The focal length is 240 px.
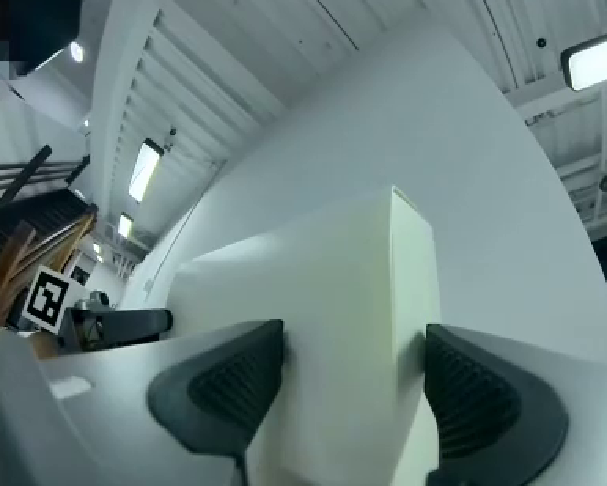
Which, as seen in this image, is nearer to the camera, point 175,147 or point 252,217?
point 252,217

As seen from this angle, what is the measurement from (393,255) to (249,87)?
5.019 ft

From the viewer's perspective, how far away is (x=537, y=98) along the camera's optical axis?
2.402 feet

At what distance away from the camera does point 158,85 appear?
1.631m

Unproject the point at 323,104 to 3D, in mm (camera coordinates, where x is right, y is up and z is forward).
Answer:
(59, 517, 798)

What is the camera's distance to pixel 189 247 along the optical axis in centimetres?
117.2

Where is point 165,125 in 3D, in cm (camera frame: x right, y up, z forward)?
(-134.2, 105.4, 199.1)

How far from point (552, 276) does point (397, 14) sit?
1.407 metres

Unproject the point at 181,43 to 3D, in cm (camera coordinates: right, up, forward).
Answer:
(-93.3, 134.2, 128.4)

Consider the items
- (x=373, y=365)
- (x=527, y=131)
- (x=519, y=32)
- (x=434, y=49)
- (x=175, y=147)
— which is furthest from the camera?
(x=175, y=147)

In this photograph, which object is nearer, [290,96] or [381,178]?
[381,178]

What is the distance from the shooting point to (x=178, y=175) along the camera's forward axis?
2.596 m

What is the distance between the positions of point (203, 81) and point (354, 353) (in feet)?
6.690

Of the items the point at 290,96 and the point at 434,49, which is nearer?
the point at 434,49

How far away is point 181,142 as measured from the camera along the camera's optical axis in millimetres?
2130

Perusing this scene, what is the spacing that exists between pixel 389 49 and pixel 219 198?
105.4 centimetres

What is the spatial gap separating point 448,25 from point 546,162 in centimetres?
129.3

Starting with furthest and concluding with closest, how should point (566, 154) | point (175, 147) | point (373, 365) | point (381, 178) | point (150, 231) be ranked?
1. point (150, 231)
2. point (175, 147)
3. point (566, 154)
4. point (381, 178)
5. point (373, 365)

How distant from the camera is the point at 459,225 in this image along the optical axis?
19.2cm

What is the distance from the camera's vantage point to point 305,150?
2.085ft

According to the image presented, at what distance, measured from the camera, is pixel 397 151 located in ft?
1.064

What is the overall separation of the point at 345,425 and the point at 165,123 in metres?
2.585

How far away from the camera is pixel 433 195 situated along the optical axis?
0.233 meters
